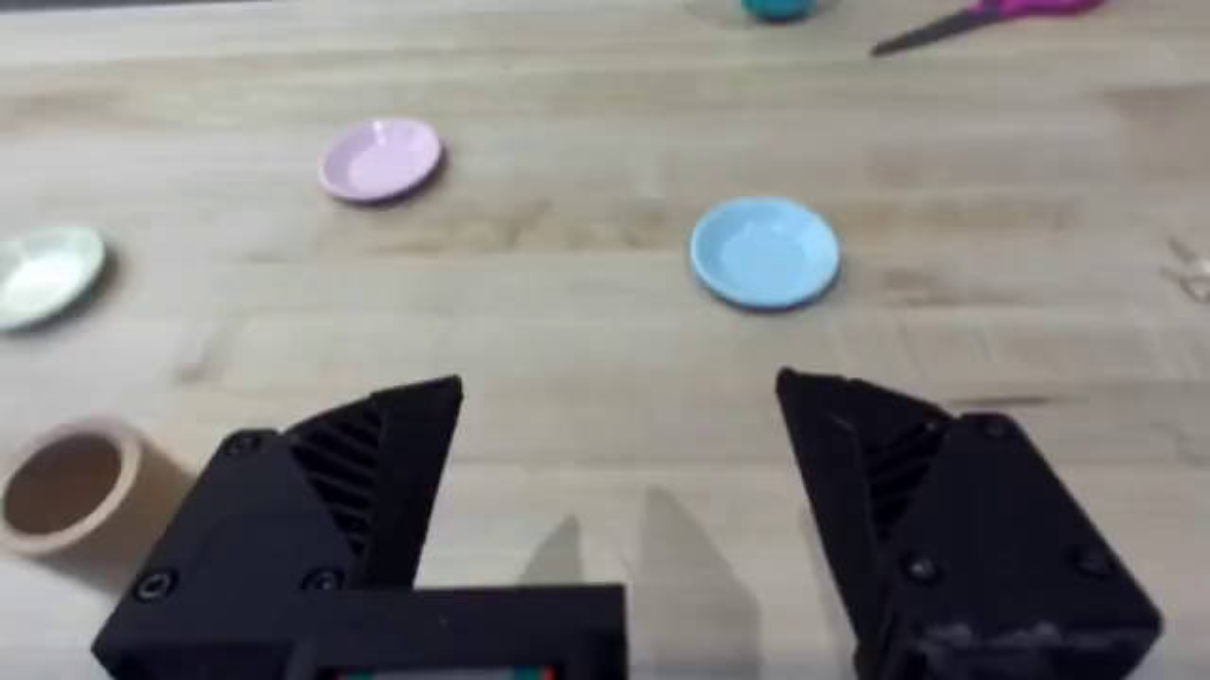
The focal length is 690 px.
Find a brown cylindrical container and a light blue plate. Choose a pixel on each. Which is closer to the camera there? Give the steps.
Brown cylindrical container: at (127, 478), depth: about 27.0 cm
Light blue plate: at (762, 244), depth: about 38.7 cm
Comparison: 27.0 < 38.7
Answer: brown cylindrical container
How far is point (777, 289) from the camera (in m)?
0.365
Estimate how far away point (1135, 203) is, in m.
0.393
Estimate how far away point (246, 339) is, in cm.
37.8
